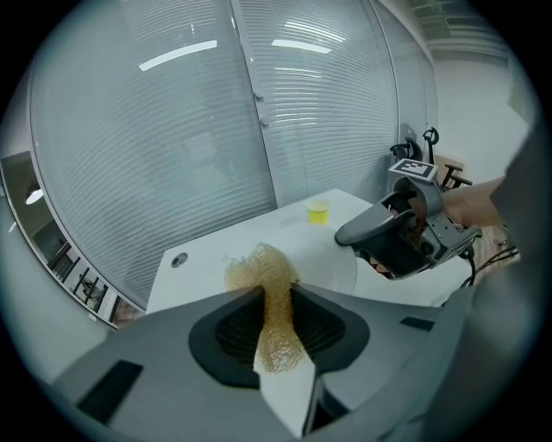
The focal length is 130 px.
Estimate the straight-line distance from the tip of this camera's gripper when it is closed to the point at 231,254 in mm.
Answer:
286

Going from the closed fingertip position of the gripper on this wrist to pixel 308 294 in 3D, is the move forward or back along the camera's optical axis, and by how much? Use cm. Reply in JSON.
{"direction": "back", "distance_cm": 3.3}

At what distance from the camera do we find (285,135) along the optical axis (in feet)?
1.530

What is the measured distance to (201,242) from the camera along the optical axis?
42.9 centimetres

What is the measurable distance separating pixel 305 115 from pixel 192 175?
19.97 inches

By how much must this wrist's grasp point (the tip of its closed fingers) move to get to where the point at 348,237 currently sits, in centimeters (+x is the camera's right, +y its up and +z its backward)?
(8.4, 3.0, -4.2)

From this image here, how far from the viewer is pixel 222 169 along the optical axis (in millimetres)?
443

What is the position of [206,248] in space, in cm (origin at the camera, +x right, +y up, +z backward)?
(-22.9, -9.6, -39.8)

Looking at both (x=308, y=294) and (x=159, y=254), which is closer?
(x=308, y=294)

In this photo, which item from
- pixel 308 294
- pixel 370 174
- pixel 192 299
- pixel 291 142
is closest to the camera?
pixel 308 294

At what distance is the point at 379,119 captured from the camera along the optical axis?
603mm

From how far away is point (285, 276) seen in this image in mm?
98

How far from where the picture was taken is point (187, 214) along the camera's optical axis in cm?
46.1

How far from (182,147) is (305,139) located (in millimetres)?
481

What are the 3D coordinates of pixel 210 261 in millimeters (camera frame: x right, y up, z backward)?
(-191, -123, -348)

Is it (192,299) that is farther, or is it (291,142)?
(291,142)

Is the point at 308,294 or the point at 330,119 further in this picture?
the point at 330,119

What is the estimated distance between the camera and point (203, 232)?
0.517 m

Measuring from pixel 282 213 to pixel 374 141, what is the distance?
2.735 ft

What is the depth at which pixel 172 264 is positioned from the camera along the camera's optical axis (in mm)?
351

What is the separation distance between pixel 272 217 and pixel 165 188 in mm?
414

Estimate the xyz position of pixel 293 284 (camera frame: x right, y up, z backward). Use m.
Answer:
(0.014, -0.051, -0.096)

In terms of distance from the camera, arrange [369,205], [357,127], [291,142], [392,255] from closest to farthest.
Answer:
[392,255]
[369,205]
[291,142]
[357,127]

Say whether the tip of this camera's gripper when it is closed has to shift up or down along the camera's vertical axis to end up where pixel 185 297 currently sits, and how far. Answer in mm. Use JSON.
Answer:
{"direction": "down", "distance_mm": 139}

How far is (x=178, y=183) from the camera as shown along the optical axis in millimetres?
399

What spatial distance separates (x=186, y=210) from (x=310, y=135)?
0.604 meters

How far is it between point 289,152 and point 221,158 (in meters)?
0.272
